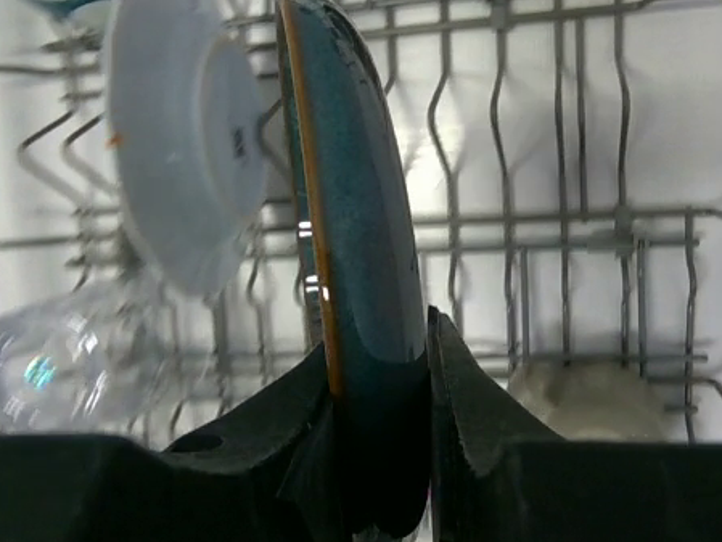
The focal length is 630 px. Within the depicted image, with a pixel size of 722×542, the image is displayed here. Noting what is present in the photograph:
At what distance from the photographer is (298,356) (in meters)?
0.371

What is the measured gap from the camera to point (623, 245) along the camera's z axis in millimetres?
305

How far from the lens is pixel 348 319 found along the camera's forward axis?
103 mm

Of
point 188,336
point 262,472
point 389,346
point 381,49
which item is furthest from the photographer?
point 188,336

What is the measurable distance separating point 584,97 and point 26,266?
0.357 m

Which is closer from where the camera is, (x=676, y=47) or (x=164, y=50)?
(x=164, y=50)

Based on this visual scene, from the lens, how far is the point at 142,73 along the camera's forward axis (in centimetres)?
23.3

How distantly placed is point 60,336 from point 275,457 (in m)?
0.265

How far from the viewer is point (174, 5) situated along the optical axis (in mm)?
255

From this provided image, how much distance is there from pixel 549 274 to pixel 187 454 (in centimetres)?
27.5

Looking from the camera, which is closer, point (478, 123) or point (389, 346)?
point (389, 346)

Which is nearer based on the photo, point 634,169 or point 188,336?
point 634,169

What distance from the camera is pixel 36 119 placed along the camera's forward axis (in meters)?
0.407

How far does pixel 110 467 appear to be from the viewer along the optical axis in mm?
36

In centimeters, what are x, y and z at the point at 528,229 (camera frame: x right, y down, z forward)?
(8.7, -2.2, 32.1)

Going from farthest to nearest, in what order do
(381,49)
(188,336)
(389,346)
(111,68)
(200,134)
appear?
(188,336), (381,49), (200,134), (111,68), (389,346)

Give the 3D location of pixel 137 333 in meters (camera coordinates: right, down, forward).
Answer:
(-0.118, 0.033, 0.348)

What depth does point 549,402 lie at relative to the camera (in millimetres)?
281

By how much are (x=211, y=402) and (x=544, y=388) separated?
204 mm

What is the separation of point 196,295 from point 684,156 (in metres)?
0.238

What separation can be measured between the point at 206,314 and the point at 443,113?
18.2 cm

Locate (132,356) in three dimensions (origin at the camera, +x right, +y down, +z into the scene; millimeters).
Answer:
(-115, 43, 333)

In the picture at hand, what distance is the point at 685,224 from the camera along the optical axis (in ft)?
0.972
